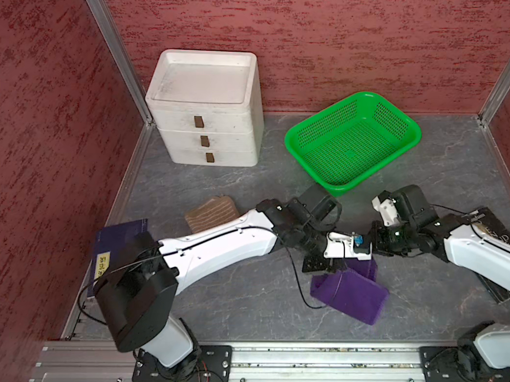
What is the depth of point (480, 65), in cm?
111.5
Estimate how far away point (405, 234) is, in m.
0.735
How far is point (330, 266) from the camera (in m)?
0.689
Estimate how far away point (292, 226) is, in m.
0.591
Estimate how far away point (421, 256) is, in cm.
91.5
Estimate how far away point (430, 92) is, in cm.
119.4
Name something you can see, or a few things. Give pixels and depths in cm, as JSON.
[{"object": "white three-drawer box", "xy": [207, 107], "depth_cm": 90.3}]
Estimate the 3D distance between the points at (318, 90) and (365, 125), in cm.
19.8
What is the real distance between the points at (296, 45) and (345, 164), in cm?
39.1
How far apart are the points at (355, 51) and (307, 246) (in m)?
0.640
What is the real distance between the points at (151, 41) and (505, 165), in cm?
118.6
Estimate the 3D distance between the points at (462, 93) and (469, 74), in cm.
7.9
